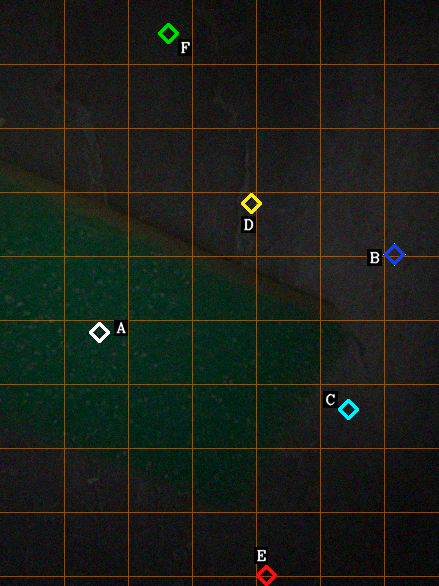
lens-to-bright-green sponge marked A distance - 169 millimeters
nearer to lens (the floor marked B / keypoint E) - the floor marked B
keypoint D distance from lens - 181 millimeters
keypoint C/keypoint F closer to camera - keypoint F
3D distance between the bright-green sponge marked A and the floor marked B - 87 millimeters
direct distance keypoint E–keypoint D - 138 millimeters
